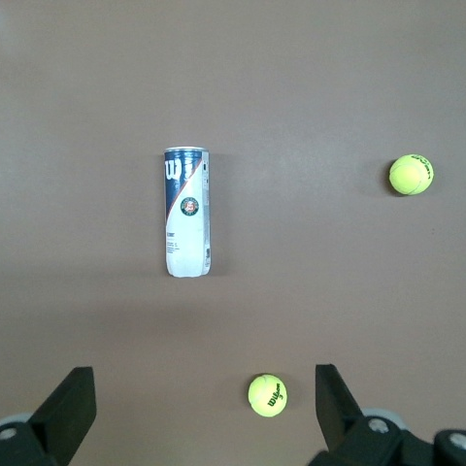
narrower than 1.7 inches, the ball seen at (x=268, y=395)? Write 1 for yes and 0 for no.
0
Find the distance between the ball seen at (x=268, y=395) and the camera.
approx. 24.9 inches
